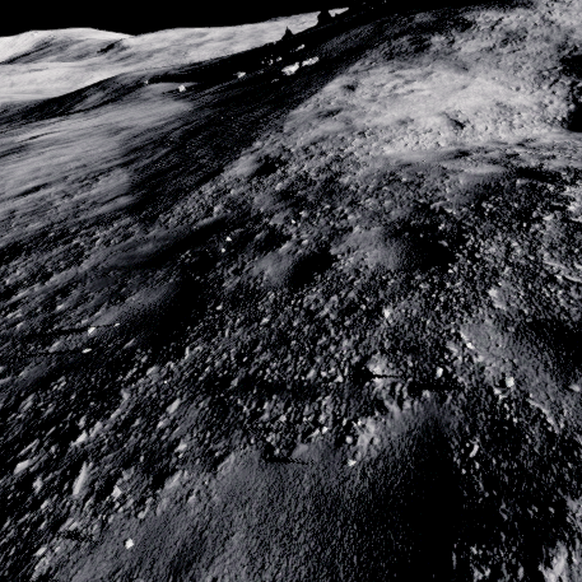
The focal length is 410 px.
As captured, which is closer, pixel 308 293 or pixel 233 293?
pixel 308 293

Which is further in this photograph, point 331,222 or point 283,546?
point 331,222

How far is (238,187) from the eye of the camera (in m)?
6.30

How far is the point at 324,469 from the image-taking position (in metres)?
1.94

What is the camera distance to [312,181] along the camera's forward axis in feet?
19.5

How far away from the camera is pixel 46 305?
14.2ft

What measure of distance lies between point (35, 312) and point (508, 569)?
4.35 m

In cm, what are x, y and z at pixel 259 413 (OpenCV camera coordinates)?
(-16, 65, 233)

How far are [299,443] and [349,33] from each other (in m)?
27.3

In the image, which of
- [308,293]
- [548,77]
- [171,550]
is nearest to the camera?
[171,550]

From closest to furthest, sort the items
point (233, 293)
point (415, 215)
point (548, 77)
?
point (233, 293) → point (415, 215) → point (548, 77)

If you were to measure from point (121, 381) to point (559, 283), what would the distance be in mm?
3001

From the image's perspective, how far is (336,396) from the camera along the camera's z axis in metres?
2.28

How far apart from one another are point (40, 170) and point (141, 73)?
7100 cm

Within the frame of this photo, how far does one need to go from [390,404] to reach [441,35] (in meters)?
18.9

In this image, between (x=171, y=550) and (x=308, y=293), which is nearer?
(x=171, y=550)

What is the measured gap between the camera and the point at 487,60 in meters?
12.2

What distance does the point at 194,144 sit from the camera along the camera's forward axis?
10037 millimetres

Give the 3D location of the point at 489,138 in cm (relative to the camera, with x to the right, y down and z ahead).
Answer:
(378, -290, 718)

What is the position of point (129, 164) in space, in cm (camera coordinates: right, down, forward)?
(-395, -315, 1010)

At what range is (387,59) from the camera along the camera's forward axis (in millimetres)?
14267

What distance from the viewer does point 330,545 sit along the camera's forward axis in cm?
167

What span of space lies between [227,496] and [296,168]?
5.43 metres
